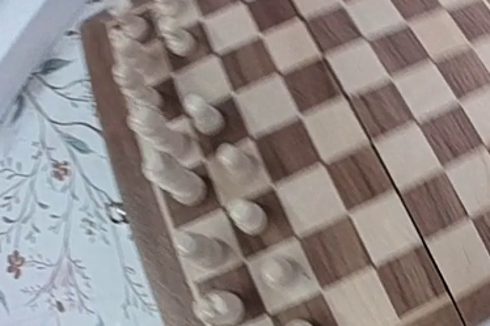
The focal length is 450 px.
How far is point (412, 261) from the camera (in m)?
0.222
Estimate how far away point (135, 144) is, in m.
0.251
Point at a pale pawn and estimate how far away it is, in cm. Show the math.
Location: (206, 118)
Edge pixels: (185, 97), (219, 132)
Span in pixels = sqrt((219 - 185)^2 + (132 - 97)^2) = 49 px
Actual span: about 2.9 cm
Depth = focal length * actual span / span in pixels = 450 * 2.9 / 49 = 26.6 cm
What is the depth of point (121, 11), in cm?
28.1
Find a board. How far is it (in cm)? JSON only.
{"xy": [439, 168], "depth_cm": 23.7}
